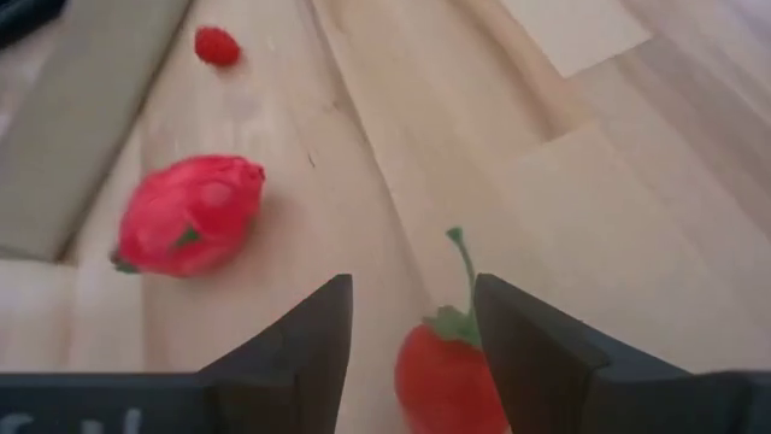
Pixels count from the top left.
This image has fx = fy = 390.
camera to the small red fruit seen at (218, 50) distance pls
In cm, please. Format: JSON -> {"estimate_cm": 24}
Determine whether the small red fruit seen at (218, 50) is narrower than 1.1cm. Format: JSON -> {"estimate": false}
